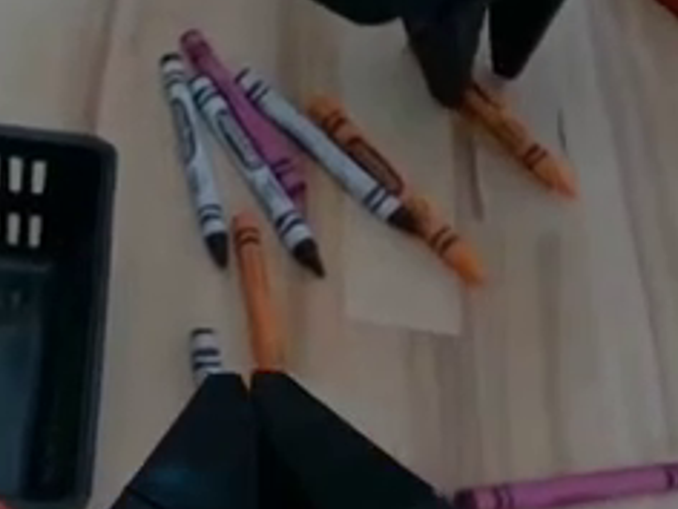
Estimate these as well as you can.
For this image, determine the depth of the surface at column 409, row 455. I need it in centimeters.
30.4cm.
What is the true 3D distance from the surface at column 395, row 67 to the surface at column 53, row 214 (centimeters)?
17.0cm.
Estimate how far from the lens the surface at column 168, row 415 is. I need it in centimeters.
28.5cm.
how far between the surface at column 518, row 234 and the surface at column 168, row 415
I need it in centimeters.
15.3cm.
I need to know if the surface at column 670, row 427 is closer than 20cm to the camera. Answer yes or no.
No.
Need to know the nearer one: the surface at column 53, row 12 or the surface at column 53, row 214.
The surface at column 53, row 214.
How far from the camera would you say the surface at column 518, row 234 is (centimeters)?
36.6cm.
